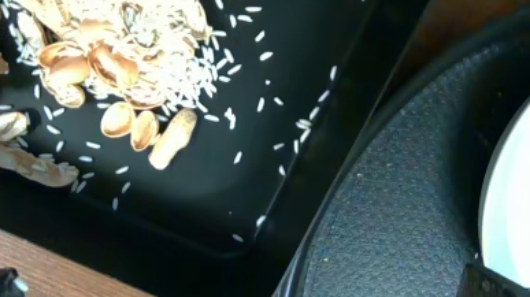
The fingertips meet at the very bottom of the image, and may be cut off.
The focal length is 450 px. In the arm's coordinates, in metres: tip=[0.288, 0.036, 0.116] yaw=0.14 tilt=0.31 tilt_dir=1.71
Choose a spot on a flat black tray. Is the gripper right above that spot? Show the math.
Flat black tray: at (326, 51)
Going straight down, the gripper lands at: (242, 165)
Gap right in the image ≈ 0.038 m
Gap up in the image ≈ 0.055 m
Image right, in the arm's axes = (cos(yaw), sin(yaw)) = (cos(0.14), sin(0.14)) = (0.990, 0.140)
Image up, in the arm's axes = (-sin(yaw), cos(yaw)) = (-0.140, 0.990)
Move = gap right · image right + gap up · image up = 0.038 · (0.990, 0.140) + 0.055 · (-0.140, 0.990) = (0.030, 0.060) m
Target = tip + move = (0.288, 0.036) + (0.030, 0.060) = (0.318, 0.096) m
Length of the move = √(0.030² + 0.060²) = 0.067 m
Lined up (within 0.02 m)? 0.067 ≥ 0.02, so no
